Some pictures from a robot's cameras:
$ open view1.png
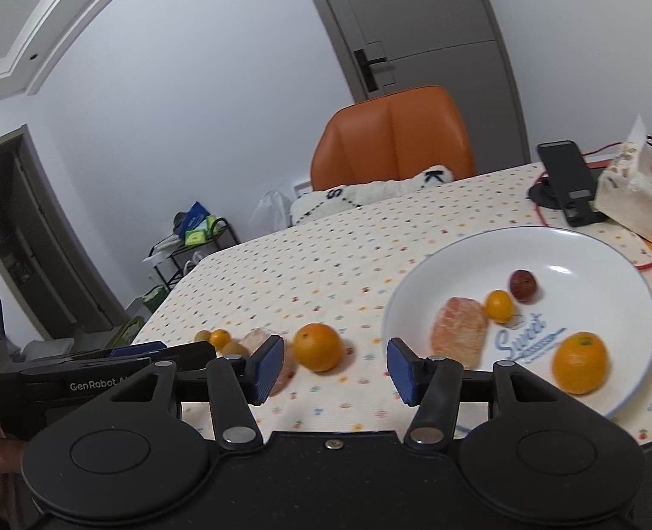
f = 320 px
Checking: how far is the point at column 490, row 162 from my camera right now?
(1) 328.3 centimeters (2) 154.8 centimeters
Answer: (2)
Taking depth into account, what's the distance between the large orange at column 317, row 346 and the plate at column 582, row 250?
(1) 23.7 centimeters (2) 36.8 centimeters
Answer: (1)
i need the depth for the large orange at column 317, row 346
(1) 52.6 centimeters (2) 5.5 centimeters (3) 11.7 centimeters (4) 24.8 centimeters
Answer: (4)
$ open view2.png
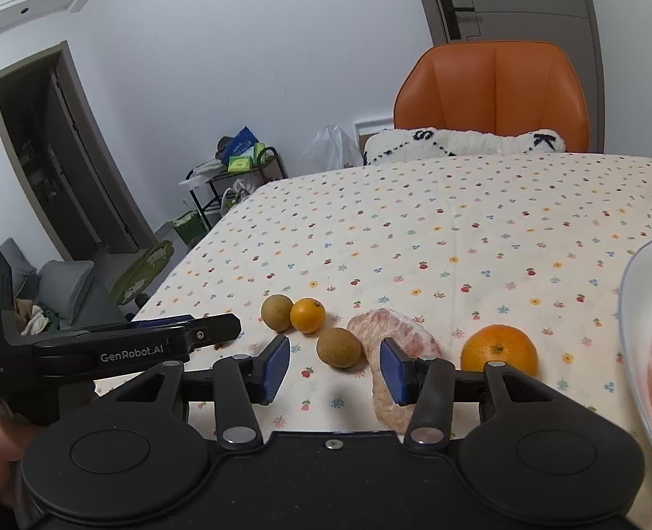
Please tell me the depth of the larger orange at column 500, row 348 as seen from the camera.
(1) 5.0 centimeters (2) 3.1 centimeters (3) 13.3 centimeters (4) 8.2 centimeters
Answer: (3)
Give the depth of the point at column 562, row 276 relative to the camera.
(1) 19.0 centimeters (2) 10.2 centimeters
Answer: (1)
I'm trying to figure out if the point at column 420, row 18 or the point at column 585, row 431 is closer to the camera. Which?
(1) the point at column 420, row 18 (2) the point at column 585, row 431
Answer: (2)
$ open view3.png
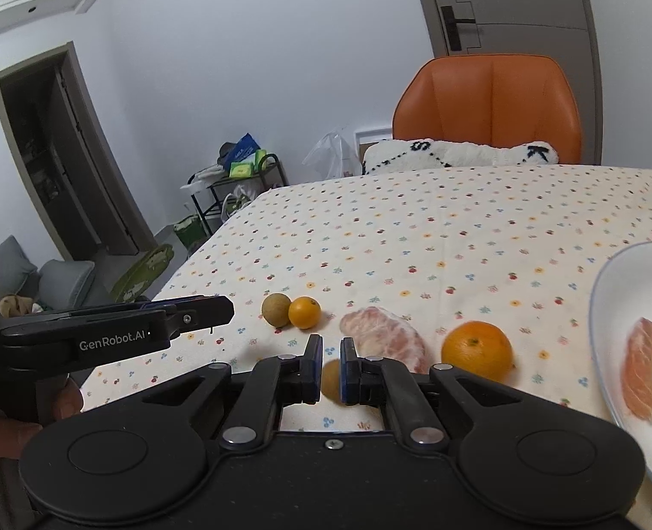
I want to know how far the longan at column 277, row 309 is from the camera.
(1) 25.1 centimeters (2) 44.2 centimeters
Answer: (1)
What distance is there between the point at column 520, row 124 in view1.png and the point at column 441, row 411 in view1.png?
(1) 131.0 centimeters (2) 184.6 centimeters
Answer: (2)
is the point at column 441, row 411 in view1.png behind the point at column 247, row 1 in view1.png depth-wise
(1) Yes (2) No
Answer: (2)
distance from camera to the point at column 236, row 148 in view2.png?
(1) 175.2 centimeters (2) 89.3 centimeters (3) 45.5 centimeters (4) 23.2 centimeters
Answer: (1)
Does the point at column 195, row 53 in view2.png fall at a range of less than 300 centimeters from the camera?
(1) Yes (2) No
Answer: (1)
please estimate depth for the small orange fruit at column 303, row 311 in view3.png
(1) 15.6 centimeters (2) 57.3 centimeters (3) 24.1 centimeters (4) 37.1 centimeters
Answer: (3)
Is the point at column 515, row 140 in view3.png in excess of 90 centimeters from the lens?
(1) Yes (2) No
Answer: (2)
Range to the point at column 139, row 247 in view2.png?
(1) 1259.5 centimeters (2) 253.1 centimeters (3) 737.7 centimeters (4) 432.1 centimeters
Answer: (2)
